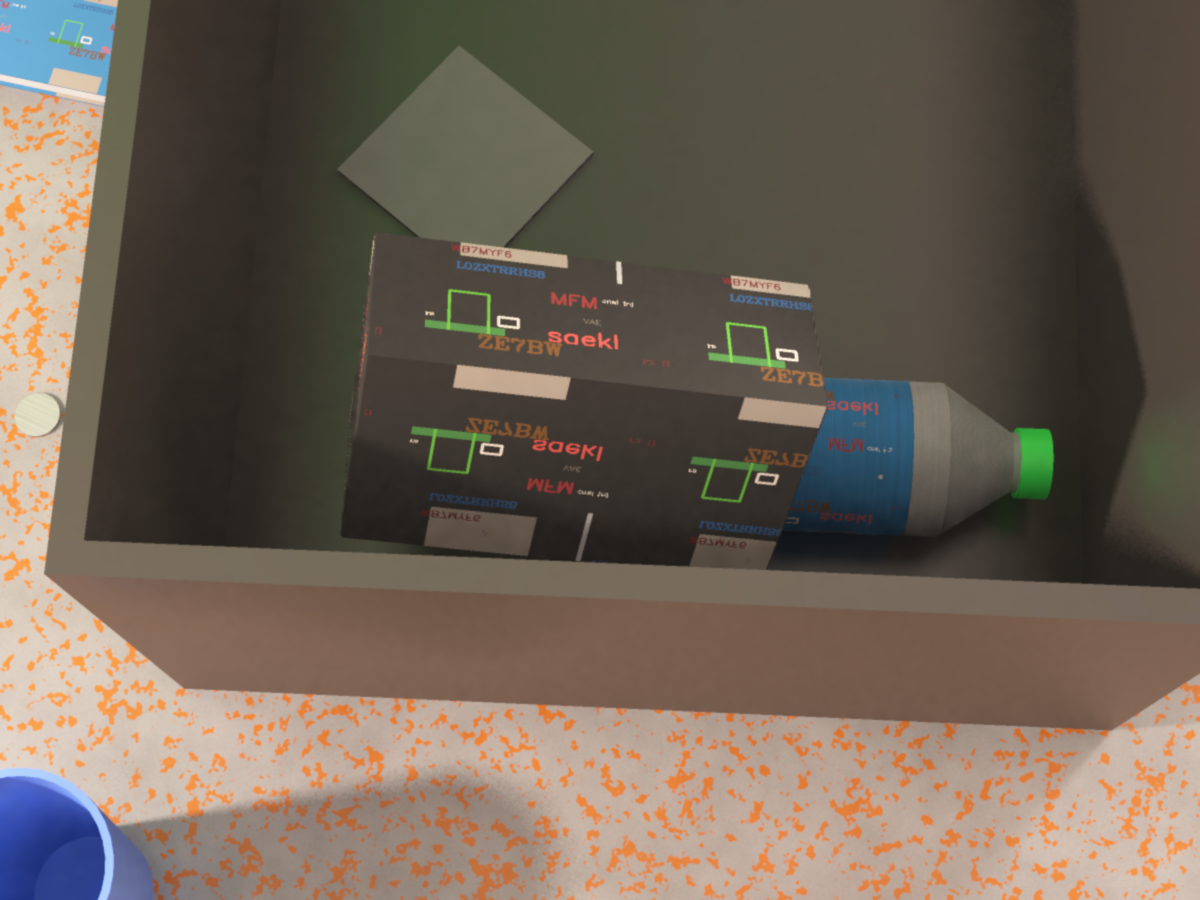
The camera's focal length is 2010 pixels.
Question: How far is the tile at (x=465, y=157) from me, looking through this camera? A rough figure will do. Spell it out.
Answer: thirty-seven inches

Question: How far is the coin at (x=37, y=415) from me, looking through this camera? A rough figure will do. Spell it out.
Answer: thirty-six inches

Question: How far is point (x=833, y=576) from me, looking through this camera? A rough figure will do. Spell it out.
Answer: twenty-six inches

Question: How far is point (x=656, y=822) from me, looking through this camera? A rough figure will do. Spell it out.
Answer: thirty-three inches

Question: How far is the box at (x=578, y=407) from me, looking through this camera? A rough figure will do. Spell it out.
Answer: twenty-eight inches

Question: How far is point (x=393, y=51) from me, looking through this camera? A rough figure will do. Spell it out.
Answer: thirty-seven inches

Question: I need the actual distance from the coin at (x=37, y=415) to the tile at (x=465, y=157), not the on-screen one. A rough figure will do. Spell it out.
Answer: nine inches

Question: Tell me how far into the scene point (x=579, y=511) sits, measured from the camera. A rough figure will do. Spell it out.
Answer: twenty-nine inches

